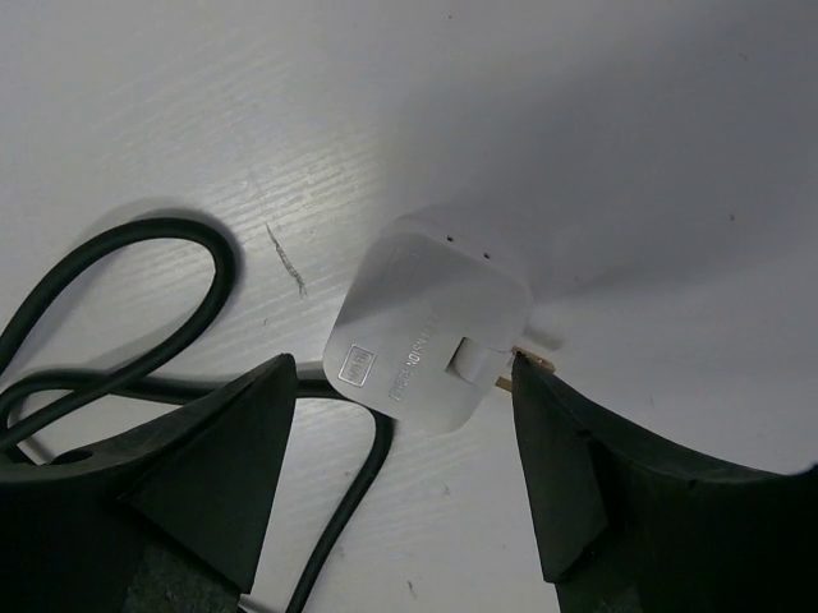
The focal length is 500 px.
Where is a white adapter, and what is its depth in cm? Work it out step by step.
Position in the image: (436, 312)
Opposite edges: (390, 414), (472, 232)
Apparent size = sqrt((472 - 390)**2 + (414 - 232)**2) = 200 px
True size ~ 6.6 cm
Depth = focal length * true size / apparent size = 500 * 6.6 / 200 = 16.5 cm
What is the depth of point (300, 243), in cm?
16.8
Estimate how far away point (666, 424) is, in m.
0.181
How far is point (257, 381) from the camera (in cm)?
11.8
